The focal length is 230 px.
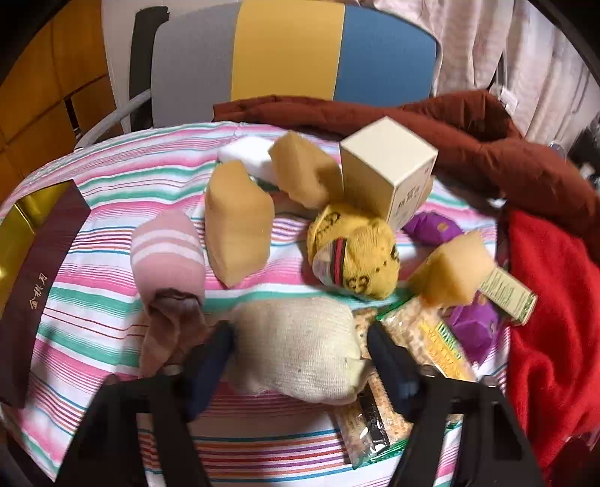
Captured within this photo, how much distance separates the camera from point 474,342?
0.143 meters

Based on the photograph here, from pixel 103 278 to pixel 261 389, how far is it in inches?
7.06

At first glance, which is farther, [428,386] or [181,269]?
[181,269]

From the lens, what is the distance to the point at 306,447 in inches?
4.32

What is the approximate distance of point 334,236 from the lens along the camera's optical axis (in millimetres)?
161

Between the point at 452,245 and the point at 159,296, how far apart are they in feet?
0.666

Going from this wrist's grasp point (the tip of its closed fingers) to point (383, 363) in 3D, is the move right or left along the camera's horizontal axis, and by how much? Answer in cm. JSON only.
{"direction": "right", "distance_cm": 3.3}

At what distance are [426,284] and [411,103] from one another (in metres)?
0.373

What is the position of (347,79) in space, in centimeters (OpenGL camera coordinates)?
(17.1, 64.3, -61.3)

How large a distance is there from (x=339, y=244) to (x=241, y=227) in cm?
6.5

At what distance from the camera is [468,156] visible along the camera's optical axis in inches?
8.78

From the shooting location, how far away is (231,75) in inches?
23.81

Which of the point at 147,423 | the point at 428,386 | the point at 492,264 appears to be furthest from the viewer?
the point at 492,264

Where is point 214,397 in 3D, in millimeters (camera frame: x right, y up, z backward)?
(-54, -86, -122)

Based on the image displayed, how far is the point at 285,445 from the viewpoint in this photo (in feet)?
0.359

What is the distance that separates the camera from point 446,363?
0.414 feet

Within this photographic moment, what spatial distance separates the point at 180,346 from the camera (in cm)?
12.3

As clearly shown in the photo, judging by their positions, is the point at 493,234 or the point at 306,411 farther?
the point at 493,234

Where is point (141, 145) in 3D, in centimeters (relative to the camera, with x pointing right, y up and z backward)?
(-26.5, 19.7, -28.6)

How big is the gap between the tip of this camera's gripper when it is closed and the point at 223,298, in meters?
0.065

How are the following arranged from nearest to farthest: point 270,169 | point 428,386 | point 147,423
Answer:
1. point 428,386
2. point 147,423
3. point 270,169

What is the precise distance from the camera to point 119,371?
4.61 inches

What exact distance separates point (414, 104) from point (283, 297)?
417mm

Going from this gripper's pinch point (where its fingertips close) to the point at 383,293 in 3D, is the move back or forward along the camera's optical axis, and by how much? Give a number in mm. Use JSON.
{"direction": "forward", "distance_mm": 22}

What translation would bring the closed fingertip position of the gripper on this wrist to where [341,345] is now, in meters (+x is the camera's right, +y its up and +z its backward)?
(0.017, 0.001, 0.036)

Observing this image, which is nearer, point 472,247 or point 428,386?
point 428,386

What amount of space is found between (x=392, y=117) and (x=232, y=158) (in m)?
0.214
